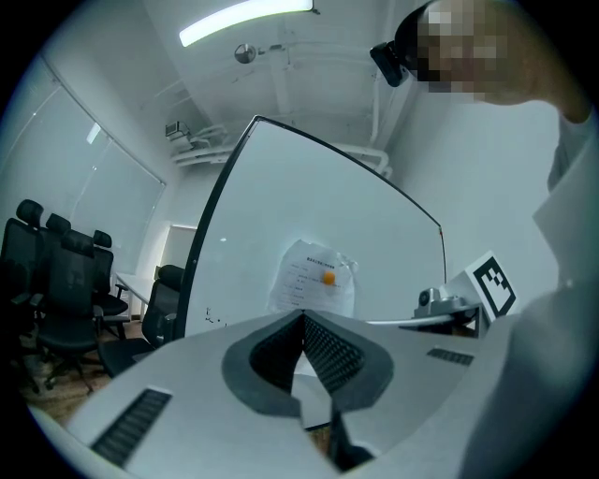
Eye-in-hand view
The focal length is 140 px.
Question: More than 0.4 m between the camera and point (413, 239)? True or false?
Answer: true

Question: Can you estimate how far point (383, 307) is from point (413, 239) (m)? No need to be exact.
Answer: About 0.34 m.

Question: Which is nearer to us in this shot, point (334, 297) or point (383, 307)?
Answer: The nearer one is point (334, 297).

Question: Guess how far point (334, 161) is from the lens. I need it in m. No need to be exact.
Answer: It's about 0.42 m away.

